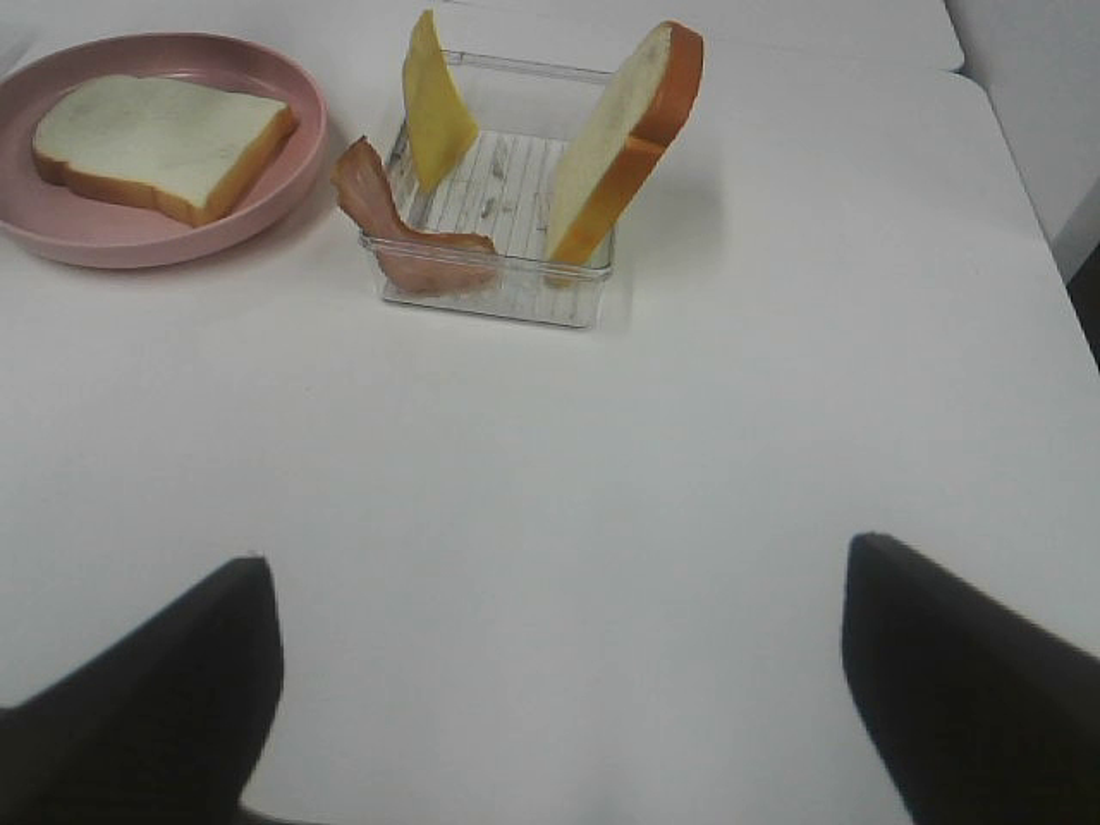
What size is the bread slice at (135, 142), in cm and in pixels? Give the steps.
Real size ≈ 12.8 cm
Edge pixels: (40, 123), (262, 168)
Size in the image = √((262 - 40)² + (168 - 123)²) = 227 px
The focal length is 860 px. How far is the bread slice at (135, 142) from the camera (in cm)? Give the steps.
Depth = focal length · real size / size in the image = 860 · 12.8 / 227 = 48.5 cm
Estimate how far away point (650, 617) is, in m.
0.37
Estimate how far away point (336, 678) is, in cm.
34.5
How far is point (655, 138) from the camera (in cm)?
41.6
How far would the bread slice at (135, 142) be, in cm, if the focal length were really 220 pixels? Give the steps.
Depth = focal length · real size / size in the image = 220 · 12.8 / 227 = 12.4 cm
